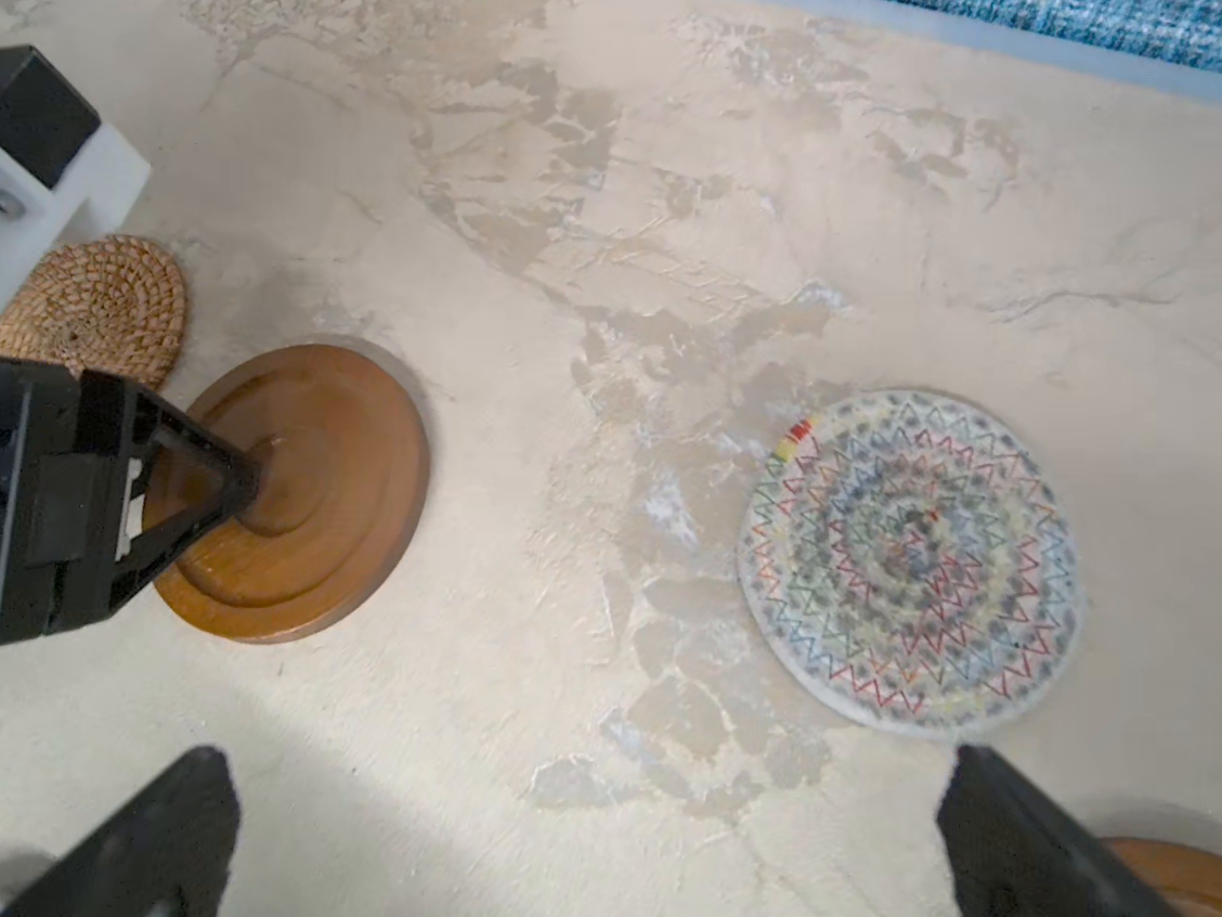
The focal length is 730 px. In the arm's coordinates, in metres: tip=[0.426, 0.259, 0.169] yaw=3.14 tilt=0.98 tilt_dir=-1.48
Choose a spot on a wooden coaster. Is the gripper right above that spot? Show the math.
Wooden coaster: pixel (309, 407)
Where the gripper would land: (649, 810)
Offset right in the picture ~ -0.127 m
Offset up in the picture ~ 0.133 m
Picture right, in the arm's axes = (cos(yaw), sin(yaw)) = (cos(3.14), sin(3.14)) = (-1.000, 0.002)
Picture up, in the arm's axes = (-sin(yaw), cos(yaw)) = (-0.002, -1.000)
Move = offset right * picture right + offset up * picture up = -0.127 * (-1.000, 0.002) + 0.133 * (-0.002, -1.000) = (0.127, -0.133) m
Target = tip + move = (0.426, 0.259) + (0.127, -0.133) = (0.553, 0.126) m
Length of the move = sqrt(0.127**2 + (-0.133)**2) = 0.184 m
Lined up (within 0.02 m)? 0.184 >= 0.02, so no
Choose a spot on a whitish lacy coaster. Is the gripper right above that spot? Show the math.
Whitish lacy coaster: pixel (908, 551)
Where the gripper would land: (649, 810)
Offset right in the picture ~ 0.090 m
Offset up in the picture ~ 0.070 m
Picture right, in the arm's axes = (cos(yaw), sin(yaw)) = (cos(3.14), sin(3.14)) = (-1.000, 0.002)
Picture up, in the arm's axes = (-sin(yaw), cos(yaw)) = (-0.002, -1.000)
Move = offset right * picture right + offset up * picture up = 0.090 * (-1.000, 0.002) + 0.070 * (-0.002, -1.000) = (-0.090, -0.070) m
Target = tip + move = (0.426, 0.259) + (-0.090, -0.070) = (0.336, 0.189) m
Length of the move = sqrt((-0.090)**2 + (-0.070)**2) = 0.114 m
Lined up (within 0.02 m)? 0.114 >= 0.02, so no
